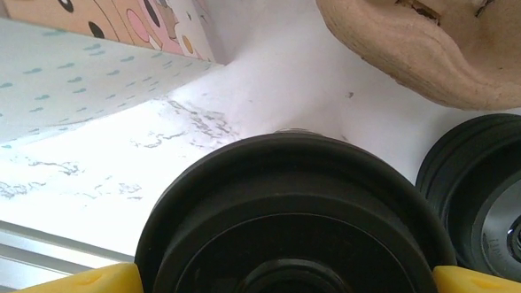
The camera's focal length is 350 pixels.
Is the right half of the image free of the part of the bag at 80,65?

Yes.

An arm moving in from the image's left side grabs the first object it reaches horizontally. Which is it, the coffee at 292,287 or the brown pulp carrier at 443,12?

The coffee.

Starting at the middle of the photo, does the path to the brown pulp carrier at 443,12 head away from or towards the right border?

Towards.

